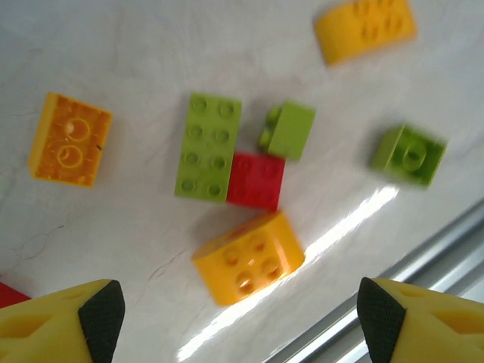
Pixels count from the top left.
Input: A scanner reads this picture one horizontal line at a time, beginning with the bottom line. Which of the yellow brick at pixel (247, 259) or the long green brick at pixel (214, 116) does it reach first?
(A) the yellow brick
(B) the long green brick
Output: (A)
Input: If a horizontal line sweeps up the photo from its bottom edge, which would it touch first, the long green brick at pixel (214, 116) or the yellow brick at pixel (247, 259)?
(A) the yellow brick
(B) the long green brick
Output: (A)
